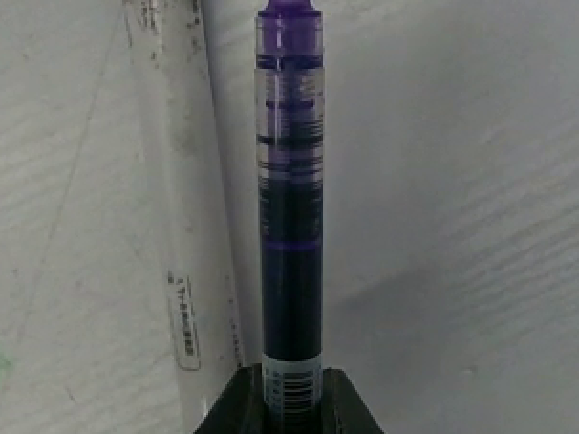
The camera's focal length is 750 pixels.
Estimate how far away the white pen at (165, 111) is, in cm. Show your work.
True size ≈ 1.5 cm
Opposite edges: (140, 115), (213, 105)
Size in the image = sqrt((213 - 140)^2 + (115 - 105)^2) = 74 px
Depth = focal length * true size / size in the image = 750 * 1.5 / 74 = 15.2 cm
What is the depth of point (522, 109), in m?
0.150
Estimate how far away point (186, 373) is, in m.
0.160
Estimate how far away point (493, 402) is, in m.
0.167
